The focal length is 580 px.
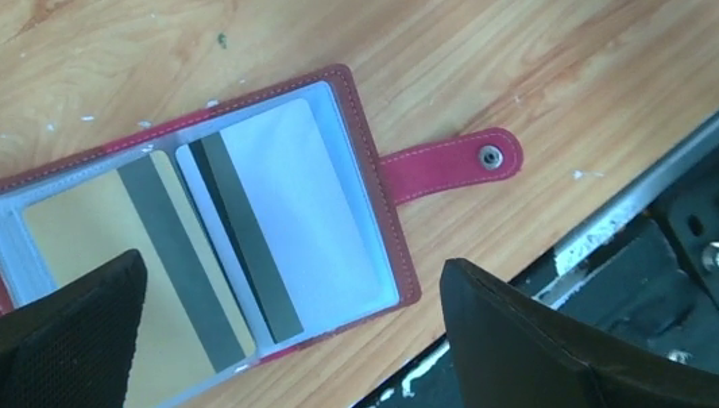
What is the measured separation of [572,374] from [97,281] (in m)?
0.09

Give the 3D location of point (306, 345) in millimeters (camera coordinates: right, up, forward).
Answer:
(-22, -57, 237)

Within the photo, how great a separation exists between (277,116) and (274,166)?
19mm

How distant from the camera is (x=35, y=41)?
203 millimetres

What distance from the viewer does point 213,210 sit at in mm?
217

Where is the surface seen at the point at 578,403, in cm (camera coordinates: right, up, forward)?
(3.0, -2.8, 8.5)

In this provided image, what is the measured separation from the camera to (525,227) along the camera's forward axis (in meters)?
0.27

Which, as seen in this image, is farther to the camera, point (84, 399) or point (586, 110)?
point (586, 110)

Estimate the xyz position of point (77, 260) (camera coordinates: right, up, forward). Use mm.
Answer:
(-100, -20, 197)

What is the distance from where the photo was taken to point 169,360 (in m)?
0.21

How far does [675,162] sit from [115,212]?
0.823 ft

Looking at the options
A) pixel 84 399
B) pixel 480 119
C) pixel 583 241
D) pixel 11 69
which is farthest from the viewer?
pixel 583 241

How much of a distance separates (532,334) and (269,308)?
0.14 meters

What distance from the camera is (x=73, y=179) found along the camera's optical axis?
197 mm

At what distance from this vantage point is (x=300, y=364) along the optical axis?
244 mm

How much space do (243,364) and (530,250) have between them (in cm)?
13.6

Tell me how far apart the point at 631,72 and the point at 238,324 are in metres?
0.21

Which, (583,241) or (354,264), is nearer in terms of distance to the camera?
(354,264)

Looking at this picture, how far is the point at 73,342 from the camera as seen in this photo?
0.333ft

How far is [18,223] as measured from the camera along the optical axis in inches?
7.49

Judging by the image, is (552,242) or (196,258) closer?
(196,258)

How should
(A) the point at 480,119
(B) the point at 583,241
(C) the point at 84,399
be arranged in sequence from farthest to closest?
(B) the point at 583,241 → (A) the point at 480,119 → (C) the point at 84,399

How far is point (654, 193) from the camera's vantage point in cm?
28.6
